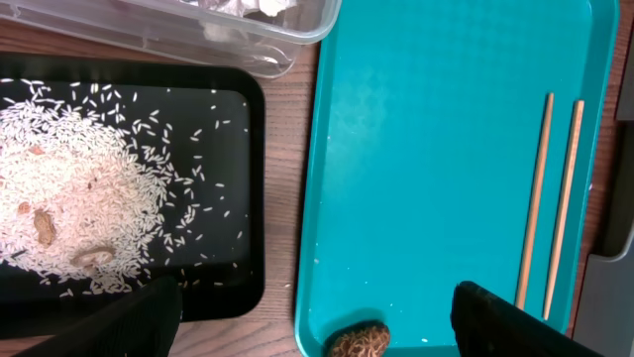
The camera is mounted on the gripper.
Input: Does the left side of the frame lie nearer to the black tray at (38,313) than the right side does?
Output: yes
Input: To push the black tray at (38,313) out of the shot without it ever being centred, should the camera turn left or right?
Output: right
